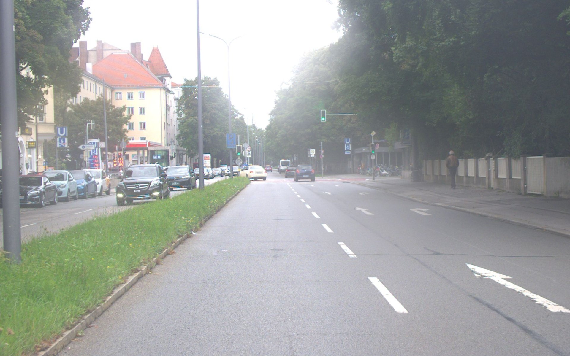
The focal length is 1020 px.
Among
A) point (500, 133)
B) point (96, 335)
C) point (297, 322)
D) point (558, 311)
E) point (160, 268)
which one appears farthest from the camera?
point (500, 133)

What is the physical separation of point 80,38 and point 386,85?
1736 cm

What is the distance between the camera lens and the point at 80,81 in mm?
51901

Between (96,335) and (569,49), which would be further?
(569,49)

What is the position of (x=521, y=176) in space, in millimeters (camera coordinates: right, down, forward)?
(10258, 75, 43700)

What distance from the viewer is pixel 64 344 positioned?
8.18 m

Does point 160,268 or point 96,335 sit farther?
point 160,268

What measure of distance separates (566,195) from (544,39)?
23.8 ft

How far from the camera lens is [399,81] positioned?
55.8 meters

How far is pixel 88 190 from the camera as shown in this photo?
5399 centimetres

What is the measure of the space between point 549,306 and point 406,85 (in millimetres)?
45414

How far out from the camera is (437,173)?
66.9 metres

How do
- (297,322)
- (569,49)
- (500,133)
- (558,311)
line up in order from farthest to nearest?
(500,133) > (569,49) > (558,311) > (297,322)

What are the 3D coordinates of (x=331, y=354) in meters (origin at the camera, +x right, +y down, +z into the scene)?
(0.39, 1.45, 8.26)

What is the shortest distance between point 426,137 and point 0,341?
64.3 meters

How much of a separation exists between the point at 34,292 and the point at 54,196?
1425 inches

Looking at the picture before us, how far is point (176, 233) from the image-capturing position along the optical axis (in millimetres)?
17969

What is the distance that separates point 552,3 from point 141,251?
16.5 metres

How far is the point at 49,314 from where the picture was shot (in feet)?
26.8

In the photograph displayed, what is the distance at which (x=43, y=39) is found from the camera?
138 ft

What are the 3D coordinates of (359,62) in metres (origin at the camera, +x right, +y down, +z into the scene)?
(4.40, -6.36, 58.29)

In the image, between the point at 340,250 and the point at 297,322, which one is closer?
the point at 297,322

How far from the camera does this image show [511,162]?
150 feet
